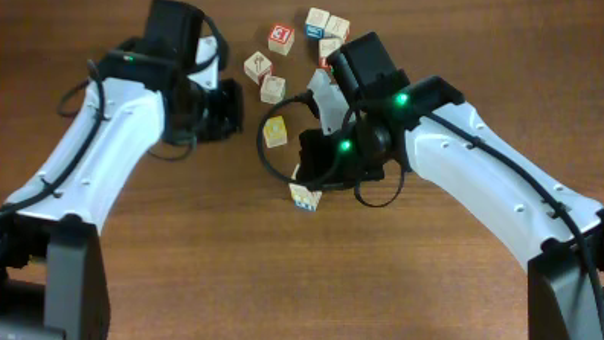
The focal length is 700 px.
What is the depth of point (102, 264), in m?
0.507
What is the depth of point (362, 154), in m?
0.737
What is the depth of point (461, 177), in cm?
56.4
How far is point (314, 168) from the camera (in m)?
0.760
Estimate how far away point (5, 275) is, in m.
0.530
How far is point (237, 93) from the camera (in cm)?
80.4
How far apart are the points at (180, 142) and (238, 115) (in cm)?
8.2
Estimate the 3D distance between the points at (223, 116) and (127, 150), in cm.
23.6
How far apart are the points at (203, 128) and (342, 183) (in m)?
0.170
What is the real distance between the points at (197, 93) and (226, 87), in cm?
5.8
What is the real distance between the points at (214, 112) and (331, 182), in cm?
15.7
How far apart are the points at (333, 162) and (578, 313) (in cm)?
35.4
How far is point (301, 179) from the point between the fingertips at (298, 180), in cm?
1.6
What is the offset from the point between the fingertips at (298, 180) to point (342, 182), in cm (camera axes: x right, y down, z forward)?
4.9, 0.0, -9.2
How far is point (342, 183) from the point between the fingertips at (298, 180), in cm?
10.5
